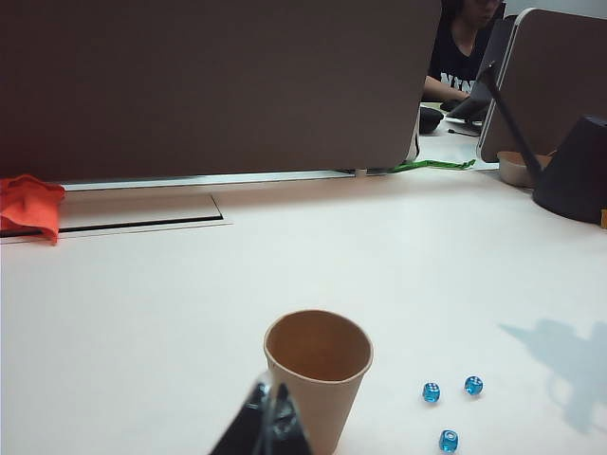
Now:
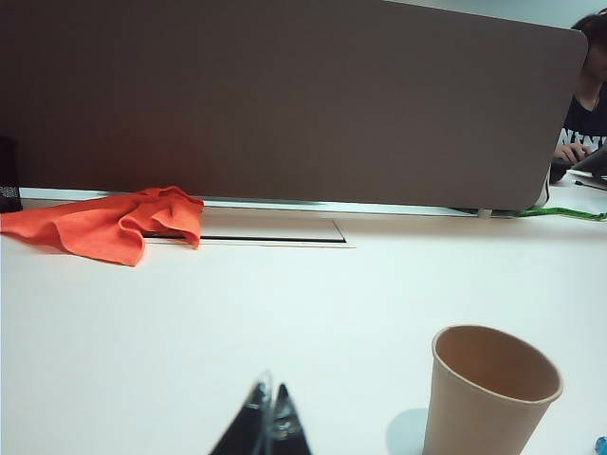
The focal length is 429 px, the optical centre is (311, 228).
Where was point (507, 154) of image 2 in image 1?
[376, 115]
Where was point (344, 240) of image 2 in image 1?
[221, 216]
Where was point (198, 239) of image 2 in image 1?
[56, 233]
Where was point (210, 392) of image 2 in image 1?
[63, 405]
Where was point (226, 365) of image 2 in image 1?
[82, 373]
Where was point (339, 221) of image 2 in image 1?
[217, 194]
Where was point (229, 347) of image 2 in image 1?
[86, 353]
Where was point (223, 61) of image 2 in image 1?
[60, 33]
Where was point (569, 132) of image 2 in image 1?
[450, 77]
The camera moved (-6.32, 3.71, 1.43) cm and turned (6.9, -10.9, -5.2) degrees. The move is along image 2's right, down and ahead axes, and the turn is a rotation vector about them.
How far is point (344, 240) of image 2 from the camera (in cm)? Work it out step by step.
In image 1: (221, 216)
Lens distortion: small
With the camera's turn undone = (221, 216) rotated by (-6.9, 10.9, 5.2) degrees = (303, 263)
Parallax in x = 303 - 344 = -41 px
Pixels from centre = 303 - 311 = -8 px
Depth = (focal length * move right - pixels from centre * move ahead) / parallax = (429 * (-6.32) - (-8) * 1.43) / (-41) = (-2711.28 - (-11.44)) / (-41) = -2699.84 / (-41) = 65.8 cm
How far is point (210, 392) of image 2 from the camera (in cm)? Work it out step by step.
In image 1: (63, 405)
Lens distortion: small
With the camera's turn undone = (63, 405) rotated by (-6.9, 10.9, 5.2) degrees = (136, 430)
Parallax in x = 136 - 210 = -74 px
Pixels from centre = 136 - 311 = -175 px
Depth = (focal length * move right - pixels from centre * move ahead) / parallax = (429 * (-6.32) - (-175) * 1.43) / (-74) = (-2711.28 - (-250.25)) / (-74) = -2461.03 / (-74) = 33.3 cm
